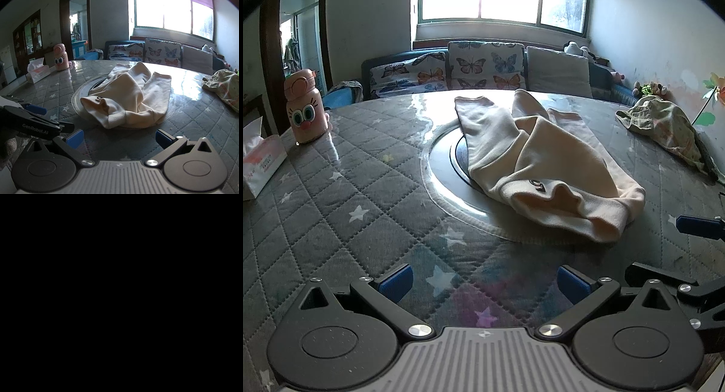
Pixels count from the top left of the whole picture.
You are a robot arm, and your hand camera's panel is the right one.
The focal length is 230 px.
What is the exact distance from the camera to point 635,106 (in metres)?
0.466

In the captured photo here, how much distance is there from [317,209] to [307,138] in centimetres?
24.4

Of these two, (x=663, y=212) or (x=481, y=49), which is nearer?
(x=663, y=212)

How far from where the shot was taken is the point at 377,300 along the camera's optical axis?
0.074m

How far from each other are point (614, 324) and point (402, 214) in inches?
7.82

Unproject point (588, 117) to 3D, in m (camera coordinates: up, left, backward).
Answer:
(0.215, -0.234, -0.443)

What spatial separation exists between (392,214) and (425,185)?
0.174 ft

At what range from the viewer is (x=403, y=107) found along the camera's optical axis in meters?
0.431

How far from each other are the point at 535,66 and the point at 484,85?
0.476 metres

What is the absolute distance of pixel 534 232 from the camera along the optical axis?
0.201 metres

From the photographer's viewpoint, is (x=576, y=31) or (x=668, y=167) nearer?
(x=668, y=167)

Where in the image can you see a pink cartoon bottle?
[305, 106]

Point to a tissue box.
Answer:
(259, 163)

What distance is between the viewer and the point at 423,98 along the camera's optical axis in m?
0.476

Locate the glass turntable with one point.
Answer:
(442, 181)

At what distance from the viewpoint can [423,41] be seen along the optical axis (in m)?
1.550

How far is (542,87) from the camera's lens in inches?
62.92

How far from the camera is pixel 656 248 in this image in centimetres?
18.9

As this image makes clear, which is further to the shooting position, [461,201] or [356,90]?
[356,90]

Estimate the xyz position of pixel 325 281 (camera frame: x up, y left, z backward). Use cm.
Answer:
(-5.9, 13.7, -14.9)
